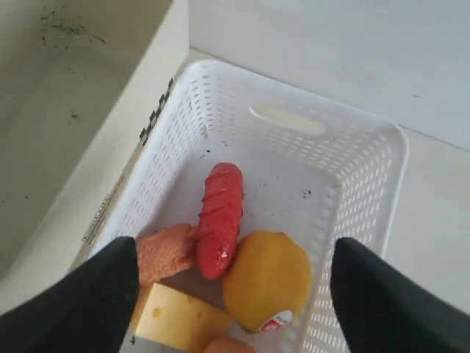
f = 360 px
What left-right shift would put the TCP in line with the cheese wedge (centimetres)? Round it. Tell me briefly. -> Estimate: 4 centimetres to the left.
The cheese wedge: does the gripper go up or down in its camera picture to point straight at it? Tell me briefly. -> It's down.
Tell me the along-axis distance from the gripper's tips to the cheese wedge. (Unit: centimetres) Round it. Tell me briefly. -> 8 centimetres along the approach axis.
